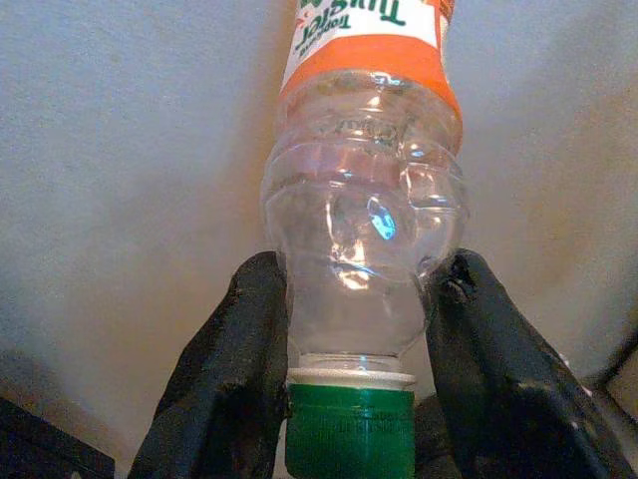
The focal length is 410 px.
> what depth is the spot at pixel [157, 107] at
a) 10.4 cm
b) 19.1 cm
b
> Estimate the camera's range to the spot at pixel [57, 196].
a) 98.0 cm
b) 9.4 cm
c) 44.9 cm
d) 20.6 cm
d
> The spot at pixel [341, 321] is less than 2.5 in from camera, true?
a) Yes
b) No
b
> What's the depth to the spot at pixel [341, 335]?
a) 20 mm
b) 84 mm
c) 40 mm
b
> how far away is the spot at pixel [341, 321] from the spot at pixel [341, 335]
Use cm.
0.3 cm
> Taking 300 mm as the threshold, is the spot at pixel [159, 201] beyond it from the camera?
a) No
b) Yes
a
